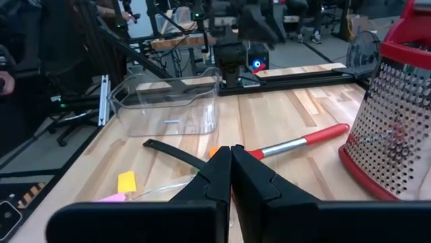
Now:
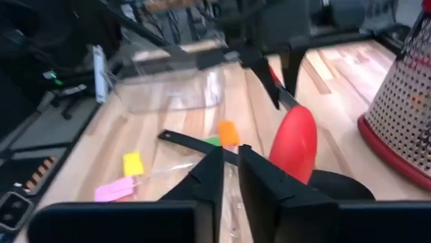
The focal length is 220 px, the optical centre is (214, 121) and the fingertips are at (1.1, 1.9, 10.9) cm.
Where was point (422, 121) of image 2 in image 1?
[389, 146]
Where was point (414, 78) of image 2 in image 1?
[379, 111]
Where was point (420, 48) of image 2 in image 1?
[385, 88]
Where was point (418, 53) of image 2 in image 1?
[384, 92]
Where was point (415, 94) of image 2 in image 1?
[381, 124]
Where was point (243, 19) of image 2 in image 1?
[240, 59]
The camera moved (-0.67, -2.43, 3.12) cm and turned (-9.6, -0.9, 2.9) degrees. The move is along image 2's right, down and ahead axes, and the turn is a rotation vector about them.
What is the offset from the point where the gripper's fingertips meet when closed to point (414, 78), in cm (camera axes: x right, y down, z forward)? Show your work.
Match in image 1: (379, 111)
Lens distortion: small
Without the rotation = (379, 111) rotated by (9.6, 0.9, -2.9) degrees = (387, 64)
Shift in x = 387 - 414 = -27 px
Pixels from centre = 387 - 214 = 173 px
Depth = (focal length * move right - pixels from centre * move ahead) / shift = (220 * (-0.67) - 173 * 3.12) / (-27) = (-147.4 - 539.76) / (-27) = -687.16 / (-27) = 25.5 cm
Right of the camera: about 23.5 cm
Down from the camera: about -5.0 cm
From the fingertips = (right, down, depth) - fingertips = (23.5, -5.0, 25.5) - (1.1, 1.9, 10.9) = (22.4, -6.9, 14.6) cm
Between the fingers? no
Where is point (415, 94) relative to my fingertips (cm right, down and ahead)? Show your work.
Match in image 1: (381, 124)
Lens distortion: small
Without the rotation = (381, 124) rotated by (9.6, 0.9, -2.9) degrees = (388, 78)
Shift in x = 388 - 415 = -27 px
Pixels from centre = 388 - 214 = 174 px
Depth = (focal length * move right - pixels from centre * move ahead) / shift = (220 * (-0.67) - 174 * 3.12) / (-27) = (-147.4 - 542.88) / (-27) = -690.28 / (-27) = 25.6 cm
Right of the camera: about 23.7 cm
Down from the camera: about -3.1 cm
From the fingertips = (right, down, depth) - fingertips = (23.7, -3.1, 25.6) - (1.1, 1.9, 10.9) = (22.6, -5.0, 14.7) cm
Between the fingers? no
